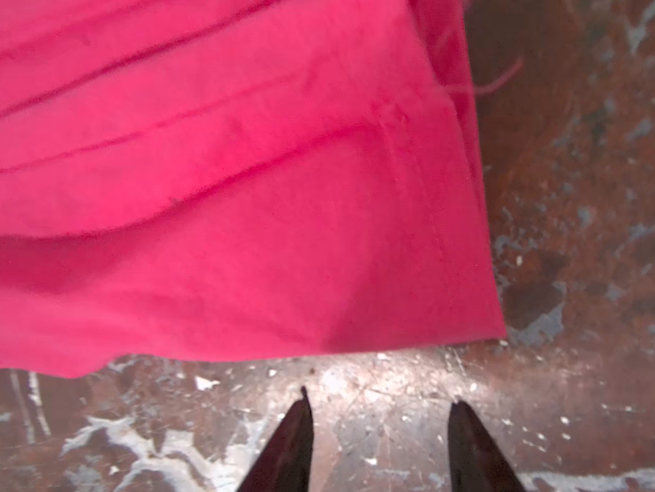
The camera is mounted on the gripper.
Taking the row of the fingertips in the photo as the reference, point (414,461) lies below it.
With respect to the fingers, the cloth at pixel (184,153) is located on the left.
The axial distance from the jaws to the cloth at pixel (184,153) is 4.1 centimeters.
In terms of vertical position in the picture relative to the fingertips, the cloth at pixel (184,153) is further up.
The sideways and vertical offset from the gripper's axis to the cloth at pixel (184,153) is 5.6 centimeters to the left and 5.5 centimeters up.
